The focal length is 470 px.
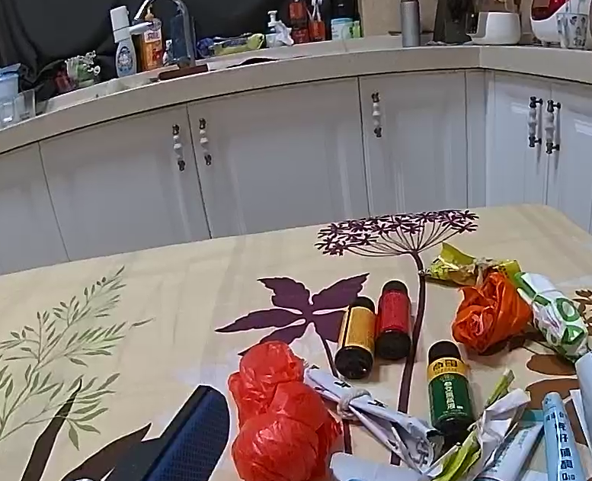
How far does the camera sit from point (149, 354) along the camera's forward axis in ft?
1.104

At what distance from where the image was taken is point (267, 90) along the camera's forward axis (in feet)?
3.657

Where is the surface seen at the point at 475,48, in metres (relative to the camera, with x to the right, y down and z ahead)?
(0.442, -0.512, 1.085)

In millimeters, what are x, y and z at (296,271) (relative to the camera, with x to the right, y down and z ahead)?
(0, 28, 420)

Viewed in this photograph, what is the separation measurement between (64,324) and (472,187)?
3.751ft

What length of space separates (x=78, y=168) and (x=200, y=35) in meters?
0.742

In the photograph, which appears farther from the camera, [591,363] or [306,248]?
[306,248]

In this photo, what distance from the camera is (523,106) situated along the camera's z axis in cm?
96.6

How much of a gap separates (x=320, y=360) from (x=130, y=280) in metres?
0.259

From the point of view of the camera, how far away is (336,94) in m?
1.133

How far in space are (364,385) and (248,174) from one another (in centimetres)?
97.2

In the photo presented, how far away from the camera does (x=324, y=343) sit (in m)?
0.315

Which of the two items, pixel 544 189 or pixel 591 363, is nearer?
pixel 591 363

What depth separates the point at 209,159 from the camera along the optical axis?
1166 mm

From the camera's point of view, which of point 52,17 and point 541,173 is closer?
point 541,173

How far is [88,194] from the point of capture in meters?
1.166

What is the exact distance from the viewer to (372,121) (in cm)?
116.7
